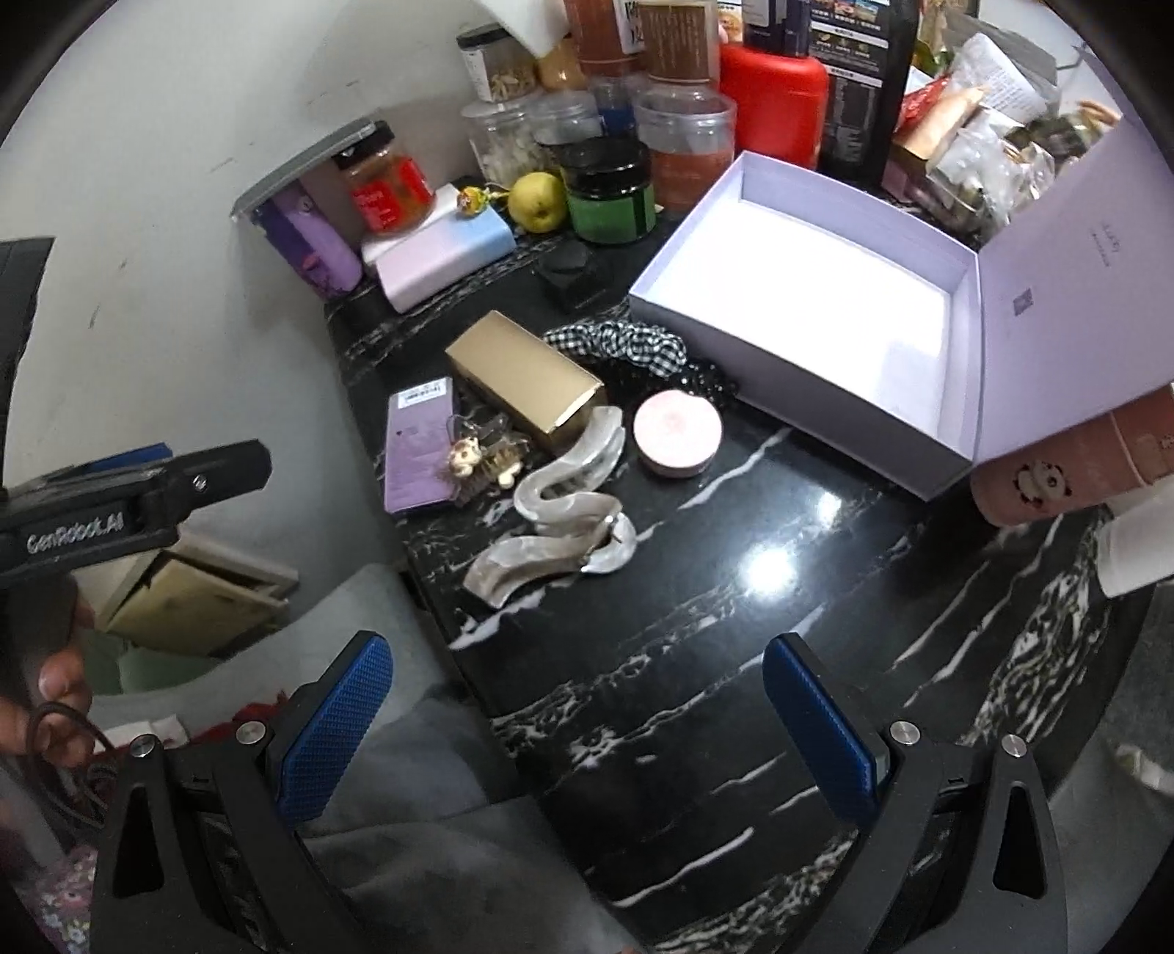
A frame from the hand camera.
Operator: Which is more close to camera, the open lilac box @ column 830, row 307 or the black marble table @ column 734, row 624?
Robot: the black marble table
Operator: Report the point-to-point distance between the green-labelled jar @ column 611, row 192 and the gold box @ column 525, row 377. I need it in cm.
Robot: 16.9 cm
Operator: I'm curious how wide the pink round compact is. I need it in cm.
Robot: 5.3 cm
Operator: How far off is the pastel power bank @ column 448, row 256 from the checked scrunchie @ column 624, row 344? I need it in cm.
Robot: 19.1 cm
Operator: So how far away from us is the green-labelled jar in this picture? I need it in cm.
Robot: 28.5 cm
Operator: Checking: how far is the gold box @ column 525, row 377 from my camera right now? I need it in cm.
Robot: 26.8 cm
